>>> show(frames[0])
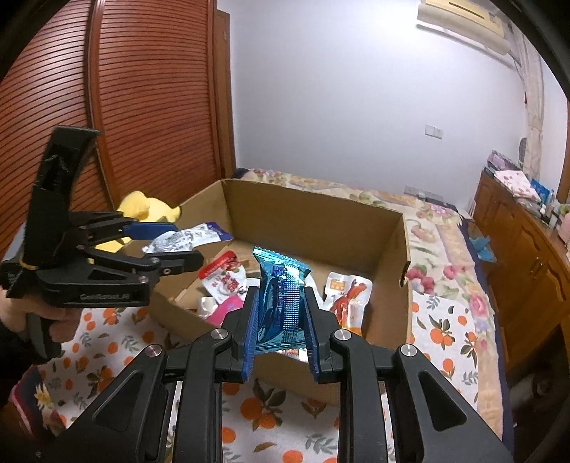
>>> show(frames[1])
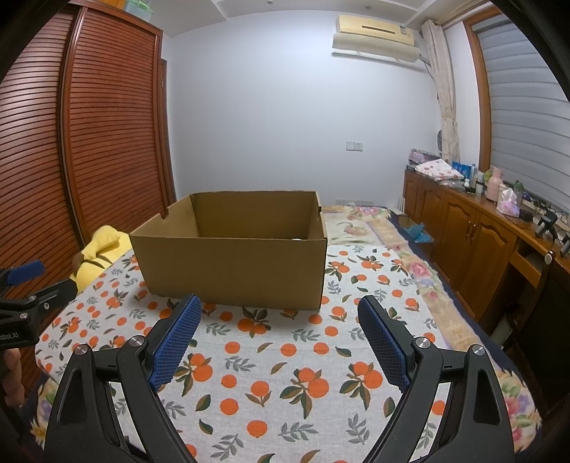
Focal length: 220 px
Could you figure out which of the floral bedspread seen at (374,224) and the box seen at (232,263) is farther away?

The floral bedspread.

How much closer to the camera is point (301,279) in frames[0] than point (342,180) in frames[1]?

2048 millimetres.

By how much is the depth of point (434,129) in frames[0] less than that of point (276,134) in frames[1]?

623 millimetres.

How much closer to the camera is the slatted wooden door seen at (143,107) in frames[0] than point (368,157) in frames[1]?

1349 millimetres.

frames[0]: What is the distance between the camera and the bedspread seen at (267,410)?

184 millimetres.

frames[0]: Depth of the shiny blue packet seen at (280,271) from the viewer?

116 millimetres.

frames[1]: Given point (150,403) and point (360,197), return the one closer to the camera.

Point (150,403).

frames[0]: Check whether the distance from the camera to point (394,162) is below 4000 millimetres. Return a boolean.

True

